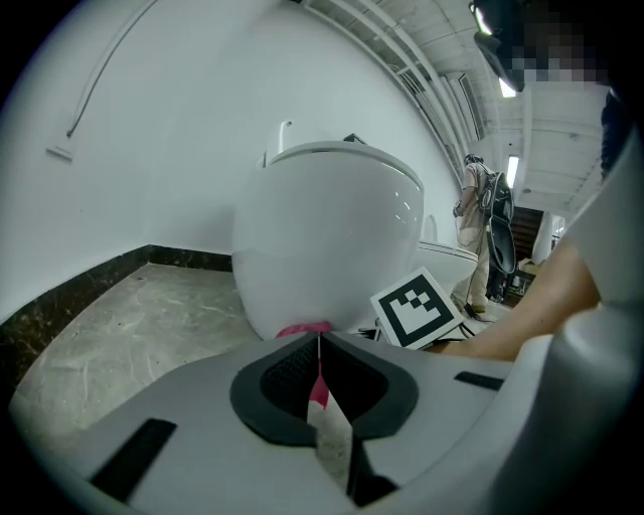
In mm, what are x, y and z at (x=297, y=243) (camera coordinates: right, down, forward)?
(-32, -22, 226)

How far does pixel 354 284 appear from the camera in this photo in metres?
0.222

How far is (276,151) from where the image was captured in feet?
1.555

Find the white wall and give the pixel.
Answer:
(152, 151)

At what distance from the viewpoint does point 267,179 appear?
26.5cm

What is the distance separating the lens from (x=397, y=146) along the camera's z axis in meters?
1.309

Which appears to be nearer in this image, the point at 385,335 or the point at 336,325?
the point at 385,335

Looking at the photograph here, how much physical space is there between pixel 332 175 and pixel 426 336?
0.703 ft

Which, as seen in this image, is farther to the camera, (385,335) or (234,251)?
(234,251)

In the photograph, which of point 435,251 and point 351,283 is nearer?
point 351,283

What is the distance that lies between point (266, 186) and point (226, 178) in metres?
0.628

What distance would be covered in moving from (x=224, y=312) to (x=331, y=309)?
378 millimetres

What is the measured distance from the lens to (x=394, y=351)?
0.072 metres

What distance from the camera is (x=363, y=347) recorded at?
0.080 m

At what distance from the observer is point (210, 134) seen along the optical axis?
558 millimetres

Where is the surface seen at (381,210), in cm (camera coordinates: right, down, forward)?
(8.8, -6.7, 20.0)

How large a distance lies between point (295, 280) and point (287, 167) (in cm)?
18.8

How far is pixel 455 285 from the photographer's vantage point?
31.61 inches
